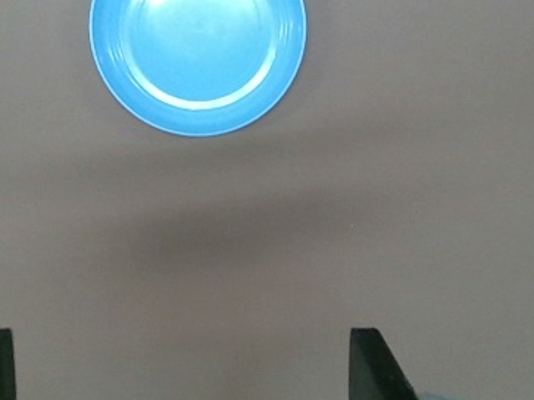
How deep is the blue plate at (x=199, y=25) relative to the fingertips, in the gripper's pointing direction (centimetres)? 38.3 cm
